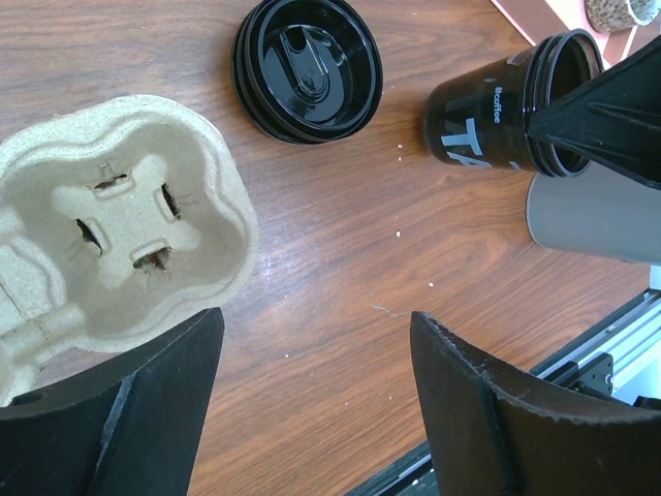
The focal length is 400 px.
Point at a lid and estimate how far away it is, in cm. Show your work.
Pixel: (306, 62)
Edges: (232, 71), (381, 71)
Span in pixels = 381 − 232 = 149 px
Real span ≈ 9.4 cm
Depth = focal length × real span ÷ span in pixels = 400 × 9.4 ÷ 149 = 25.2 cm
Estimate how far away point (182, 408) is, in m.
0.108
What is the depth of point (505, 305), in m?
0.441
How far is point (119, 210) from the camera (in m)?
0.210
